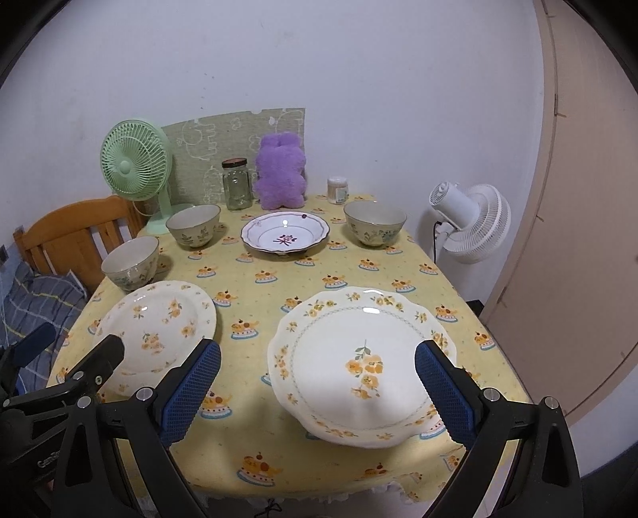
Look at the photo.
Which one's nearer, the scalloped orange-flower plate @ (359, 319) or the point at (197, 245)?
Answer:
The scalloped orange-flower plate @ (359, 319).
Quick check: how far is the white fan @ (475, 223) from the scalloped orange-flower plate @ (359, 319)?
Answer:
0.588 metres.
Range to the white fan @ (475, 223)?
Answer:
0.649 metres.
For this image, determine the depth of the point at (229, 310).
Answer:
0.351 metres.
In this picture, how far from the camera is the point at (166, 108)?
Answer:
0.507 metres.
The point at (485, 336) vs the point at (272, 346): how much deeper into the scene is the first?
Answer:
0.039 metres.
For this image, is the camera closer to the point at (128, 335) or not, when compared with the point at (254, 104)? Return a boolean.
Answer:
True
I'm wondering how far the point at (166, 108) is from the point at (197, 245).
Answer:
0.480 metres.
